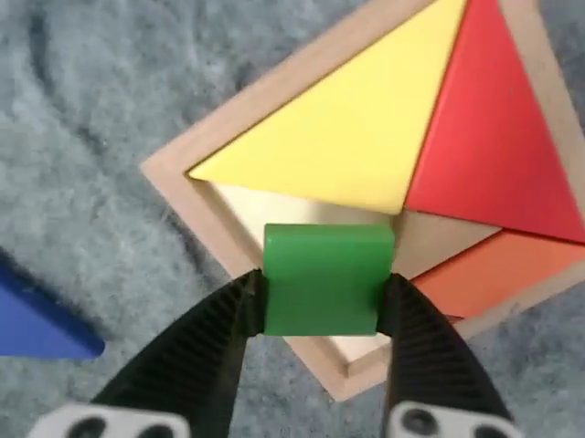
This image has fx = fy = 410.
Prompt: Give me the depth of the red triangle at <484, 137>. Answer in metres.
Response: It's roughly 0.129 metres from the lens.

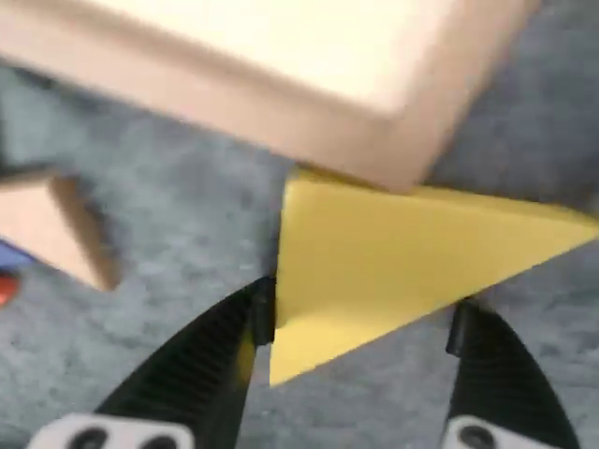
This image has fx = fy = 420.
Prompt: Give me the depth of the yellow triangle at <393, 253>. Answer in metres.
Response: It's roughly 0.111 metres from the lens.

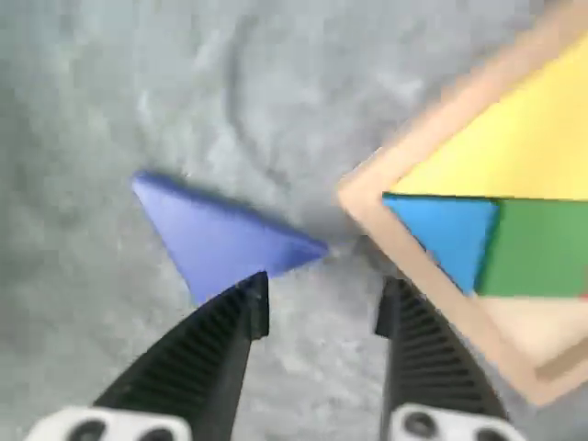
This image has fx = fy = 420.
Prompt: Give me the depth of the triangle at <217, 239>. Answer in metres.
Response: It's roughly 0.137 metres from the lens.

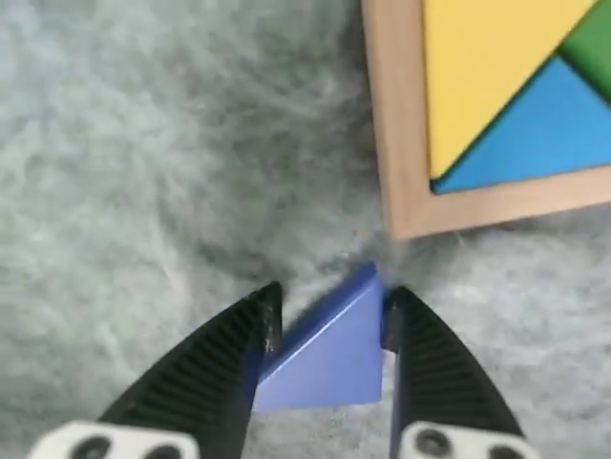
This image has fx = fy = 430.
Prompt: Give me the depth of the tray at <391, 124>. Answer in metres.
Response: It's roughly 0.089 metres from the lens.

